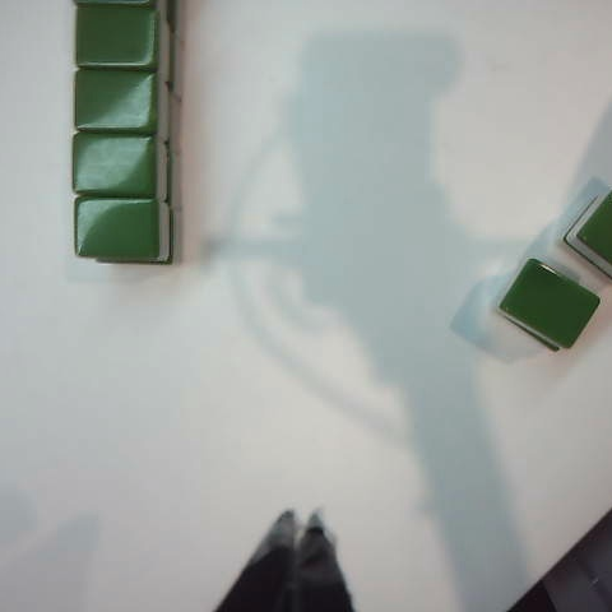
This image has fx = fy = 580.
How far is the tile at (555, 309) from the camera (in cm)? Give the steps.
True size ~ 4.3 cm
Edges: (514, 282), (583, 328)
Apparent size = sqrt((583 - 514)**2 + (328 - 282)**2) = 83 px
Distance from the camera = focal length * true size / apparent size = 580 * 4.3 / 83 = 30.0 cm
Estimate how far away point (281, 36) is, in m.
0.347
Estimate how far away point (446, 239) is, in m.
0.350
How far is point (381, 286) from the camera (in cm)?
35.2
